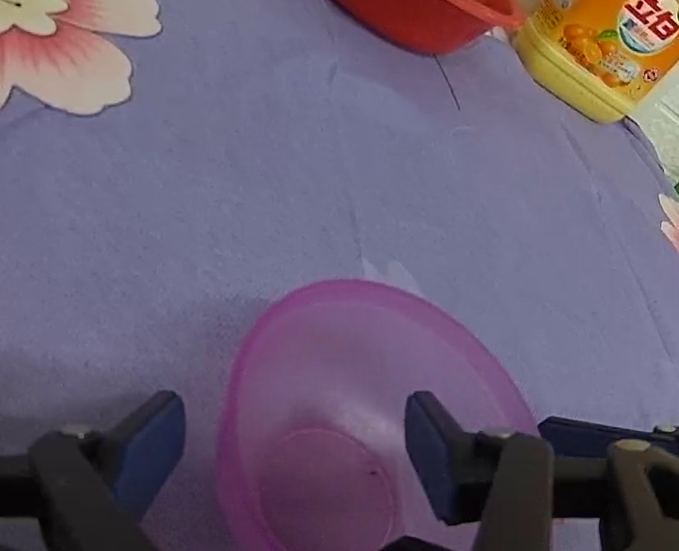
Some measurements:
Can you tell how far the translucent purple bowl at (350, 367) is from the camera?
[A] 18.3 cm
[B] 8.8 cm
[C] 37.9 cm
A
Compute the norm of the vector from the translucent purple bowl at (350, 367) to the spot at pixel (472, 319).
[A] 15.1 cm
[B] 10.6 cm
B
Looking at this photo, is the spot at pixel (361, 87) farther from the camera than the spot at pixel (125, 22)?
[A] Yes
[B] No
A
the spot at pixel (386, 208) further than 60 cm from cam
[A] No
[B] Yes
A
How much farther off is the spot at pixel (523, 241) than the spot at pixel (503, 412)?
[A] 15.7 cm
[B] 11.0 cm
A
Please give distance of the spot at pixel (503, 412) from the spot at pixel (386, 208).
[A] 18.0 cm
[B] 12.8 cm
B
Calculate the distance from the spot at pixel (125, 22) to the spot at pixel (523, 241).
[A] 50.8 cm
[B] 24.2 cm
B
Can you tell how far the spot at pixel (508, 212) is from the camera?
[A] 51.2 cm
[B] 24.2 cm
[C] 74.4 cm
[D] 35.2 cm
D
